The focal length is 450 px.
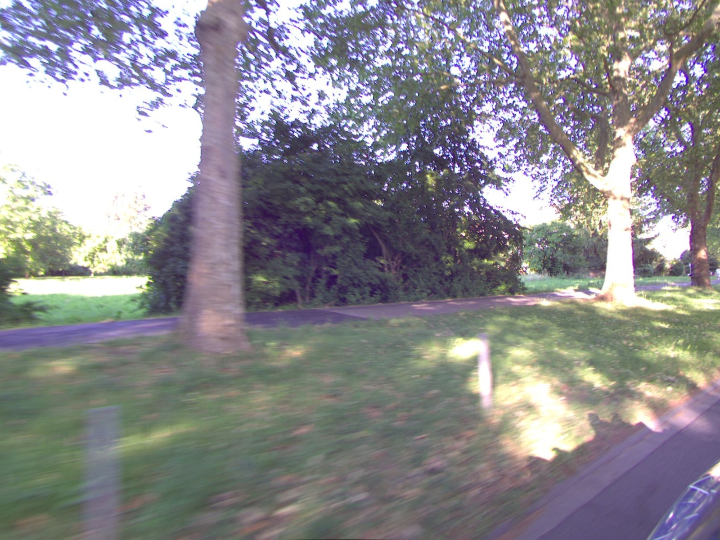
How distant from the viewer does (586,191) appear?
3155 centimetres

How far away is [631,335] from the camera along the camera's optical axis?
8.61m

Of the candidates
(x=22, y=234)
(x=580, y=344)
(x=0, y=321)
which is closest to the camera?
(x=580, y=344)

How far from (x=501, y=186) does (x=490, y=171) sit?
1255 mm

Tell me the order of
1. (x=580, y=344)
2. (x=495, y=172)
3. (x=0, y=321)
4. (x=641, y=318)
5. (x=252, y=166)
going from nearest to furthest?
(x=580, y=344) → (x=0, y=321) → (x=641, y=318) → (x=252, y=166) → (x=495, y=172)

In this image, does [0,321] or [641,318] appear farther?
[641,318]

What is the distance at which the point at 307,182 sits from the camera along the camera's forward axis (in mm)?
13310

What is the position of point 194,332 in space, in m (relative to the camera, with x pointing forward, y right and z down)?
(5.70, -2.14, 0.77)

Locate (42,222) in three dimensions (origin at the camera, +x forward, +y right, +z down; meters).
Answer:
(41.04, -29.97, -4.24)

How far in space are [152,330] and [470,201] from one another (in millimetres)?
16625

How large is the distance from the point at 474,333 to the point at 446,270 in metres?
11.2

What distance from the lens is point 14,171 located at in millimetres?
37188

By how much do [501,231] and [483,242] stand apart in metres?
1.04

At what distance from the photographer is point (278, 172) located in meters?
13.0

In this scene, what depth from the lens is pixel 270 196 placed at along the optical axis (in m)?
12.7

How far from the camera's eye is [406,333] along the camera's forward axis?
26.7ft

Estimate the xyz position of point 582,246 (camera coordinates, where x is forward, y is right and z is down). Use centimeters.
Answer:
(5367, 2624, -268)

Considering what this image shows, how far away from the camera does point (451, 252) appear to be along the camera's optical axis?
2336 cm

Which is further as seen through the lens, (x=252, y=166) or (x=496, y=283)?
(x=496, y=283)

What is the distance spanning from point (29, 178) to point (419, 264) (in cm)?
4046

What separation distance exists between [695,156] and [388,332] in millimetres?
23860

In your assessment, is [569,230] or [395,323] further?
[569,230]

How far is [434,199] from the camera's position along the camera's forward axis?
1880 centimetres
